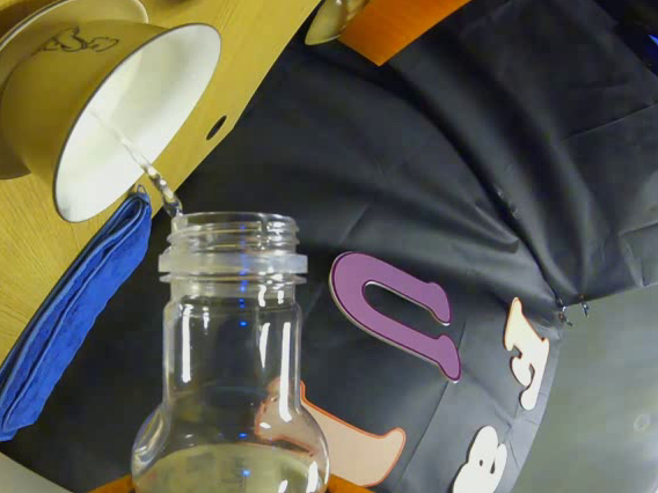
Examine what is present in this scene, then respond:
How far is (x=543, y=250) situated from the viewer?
3.863ft

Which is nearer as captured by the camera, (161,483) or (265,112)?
(161,483)

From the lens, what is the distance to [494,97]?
0.797 meters

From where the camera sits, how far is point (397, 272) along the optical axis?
823 mm

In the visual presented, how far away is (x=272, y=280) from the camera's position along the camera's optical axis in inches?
3.65

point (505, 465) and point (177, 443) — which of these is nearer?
point (177, 443)

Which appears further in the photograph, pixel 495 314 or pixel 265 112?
pixel 495 314

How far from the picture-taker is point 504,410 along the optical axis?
2.940ft

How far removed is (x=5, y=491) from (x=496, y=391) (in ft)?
3.573

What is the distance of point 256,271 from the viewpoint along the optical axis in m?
0.090

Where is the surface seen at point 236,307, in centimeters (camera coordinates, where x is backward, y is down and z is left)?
(-8.8, 1.7, 2.3)

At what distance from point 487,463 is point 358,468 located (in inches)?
19.35

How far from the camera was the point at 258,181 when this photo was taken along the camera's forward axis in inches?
29.64

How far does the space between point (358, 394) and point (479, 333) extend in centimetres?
45.4

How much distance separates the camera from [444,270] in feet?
3.037

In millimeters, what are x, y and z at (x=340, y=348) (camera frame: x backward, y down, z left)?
(-667, 213, -25)

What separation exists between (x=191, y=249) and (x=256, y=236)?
0.056 ft
